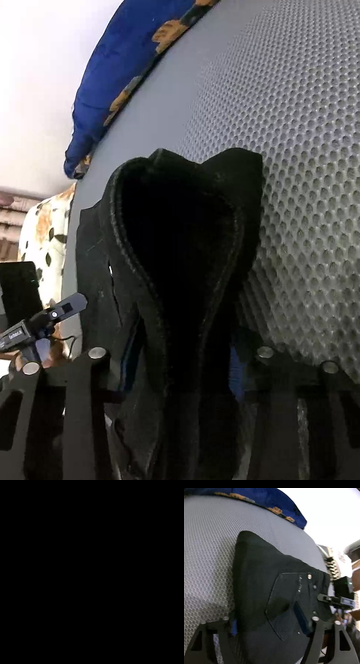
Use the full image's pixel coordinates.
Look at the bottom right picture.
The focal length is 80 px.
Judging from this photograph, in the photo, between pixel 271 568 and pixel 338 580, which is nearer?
pixel 271 568

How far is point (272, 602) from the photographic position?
0.135 meters

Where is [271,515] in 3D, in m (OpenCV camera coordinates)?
(-0.003, -0.266, 0.296)

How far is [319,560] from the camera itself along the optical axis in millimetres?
479

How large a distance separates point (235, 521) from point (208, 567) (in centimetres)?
14.3

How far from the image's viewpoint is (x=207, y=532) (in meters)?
0.114

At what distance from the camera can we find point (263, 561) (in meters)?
0.139

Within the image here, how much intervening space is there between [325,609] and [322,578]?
0.095 m

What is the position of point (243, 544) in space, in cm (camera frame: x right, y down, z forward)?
(-4.7, -5.4, 12.7)

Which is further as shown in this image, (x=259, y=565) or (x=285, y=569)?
(x=285, y=569)

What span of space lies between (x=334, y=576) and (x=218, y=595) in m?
0.880

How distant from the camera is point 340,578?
243mm

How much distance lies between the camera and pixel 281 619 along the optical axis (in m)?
0.137

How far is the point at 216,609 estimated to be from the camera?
92mm

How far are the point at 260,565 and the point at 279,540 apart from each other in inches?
6.00

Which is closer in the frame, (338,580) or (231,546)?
(231,546)

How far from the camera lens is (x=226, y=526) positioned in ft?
0.479
